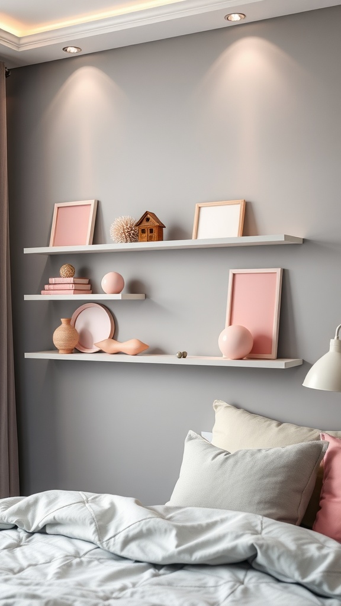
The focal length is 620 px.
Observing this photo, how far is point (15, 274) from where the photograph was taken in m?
3.39

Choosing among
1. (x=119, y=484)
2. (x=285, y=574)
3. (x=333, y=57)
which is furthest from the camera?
(x=119, y=484)

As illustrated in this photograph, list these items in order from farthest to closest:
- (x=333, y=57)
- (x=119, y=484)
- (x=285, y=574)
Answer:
(x=119, y=484) > (x=333, y=57) > (x=285, y=574)

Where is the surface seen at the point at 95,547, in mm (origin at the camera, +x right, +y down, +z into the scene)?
(-228, 743, 1874)

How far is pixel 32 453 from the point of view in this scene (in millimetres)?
3348

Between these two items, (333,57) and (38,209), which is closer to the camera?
(333,57)

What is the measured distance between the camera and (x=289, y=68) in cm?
264

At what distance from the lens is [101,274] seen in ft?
10.2

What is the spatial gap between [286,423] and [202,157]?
125 centimetres

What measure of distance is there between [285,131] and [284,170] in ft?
0.56

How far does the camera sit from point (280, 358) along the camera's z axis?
8.66ft

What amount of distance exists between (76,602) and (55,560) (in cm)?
30

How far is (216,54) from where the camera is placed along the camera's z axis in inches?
111

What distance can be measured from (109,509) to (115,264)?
4.61 ft

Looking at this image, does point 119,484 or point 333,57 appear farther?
point 119,484

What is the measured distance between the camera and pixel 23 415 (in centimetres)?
337

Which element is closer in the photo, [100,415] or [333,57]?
[333,57]

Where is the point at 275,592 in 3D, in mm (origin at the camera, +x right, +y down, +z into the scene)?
(265, 732, 1557)

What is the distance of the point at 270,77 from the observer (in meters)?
2.69

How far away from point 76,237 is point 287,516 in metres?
1.75

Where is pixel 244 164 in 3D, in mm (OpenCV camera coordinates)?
(330, -615, 2740)

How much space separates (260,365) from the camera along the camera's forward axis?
2533mm

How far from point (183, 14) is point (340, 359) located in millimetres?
1635
